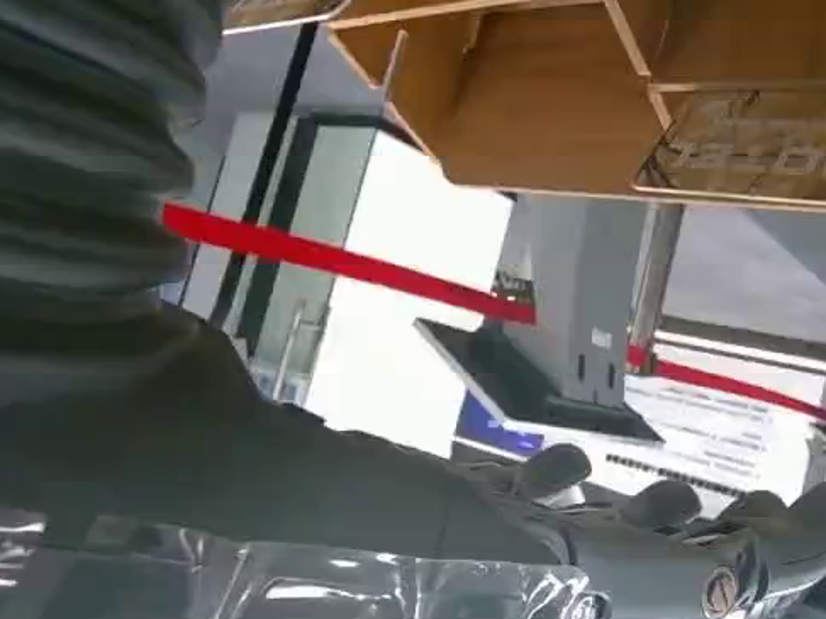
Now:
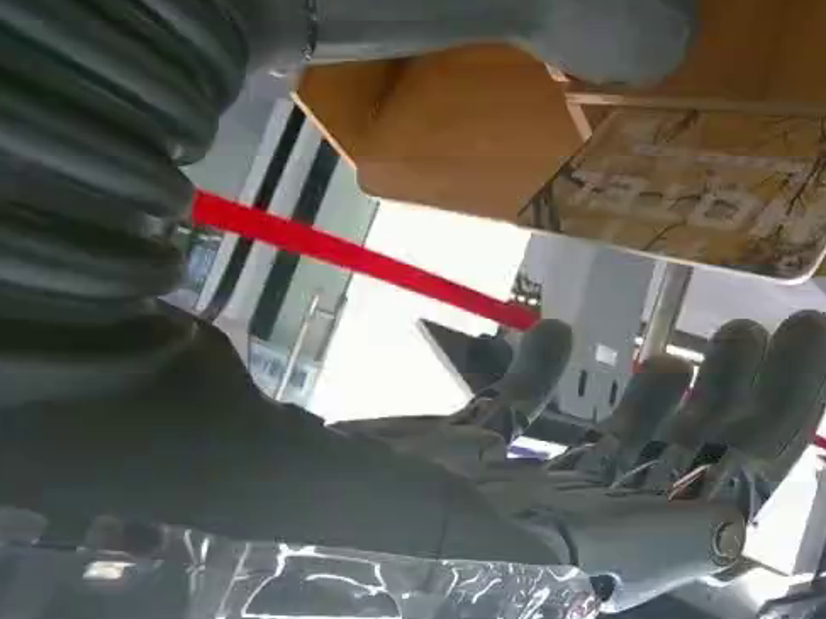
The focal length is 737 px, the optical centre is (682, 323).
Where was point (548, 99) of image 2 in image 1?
[611, 89]
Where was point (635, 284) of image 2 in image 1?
[621, 271]
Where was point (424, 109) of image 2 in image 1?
[499, 106]
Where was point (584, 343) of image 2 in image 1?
[580, 328]
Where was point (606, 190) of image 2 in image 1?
[701, 155]
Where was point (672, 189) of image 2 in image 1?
[754, 149]
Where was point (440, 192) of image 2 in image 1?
[525, 174]
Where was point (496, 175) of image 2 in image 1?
[574, 156]
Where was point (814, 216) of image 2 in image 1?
out of view
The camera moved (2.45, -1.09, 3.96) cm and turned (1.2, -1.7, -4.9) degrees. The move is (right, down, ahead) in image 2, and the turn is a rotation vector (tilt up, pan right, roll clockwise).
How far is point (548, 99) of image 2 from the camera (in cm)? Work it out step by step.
Match in image 1: (611, 89)
Lens distortion: small
Corrected for the turn = (611, 89) rotated by (-1.2, 1.7, 4.9) degrees = (653, 102)
Disparity in x = 653 − 548 = 105 px
Pixels from centre = 653 − 682 = -29 px
Depth = (focal length × move right − pixels from centre × move ahead) / disparity = (737 × 2.45 − (-29) × 3.96) / 105 = (1805.65 − (-114.84)) / 105 = 1920.49 / 105 = 18.3 cm
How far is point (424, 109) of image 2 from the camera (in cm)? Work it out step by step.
Match in image 1: (499, 106)
Lens distortion: small
Corrected for the turn = (499, 106) rotated by (-1.2, 1.7, 4.9) degrees = (541, 110)
Disparity in x = 541 − 424 = 117 px
Pixels from centre = 541 − 682 = -141 px
Depth = (focal length × move right − pixels from centre × move ahead) / disparity = (737 × 2.45 − (-141) × 3.96) / 117 = (1805.65 − (-558.36)) / 117 = 2364.01 / 117 = 20.2 cm
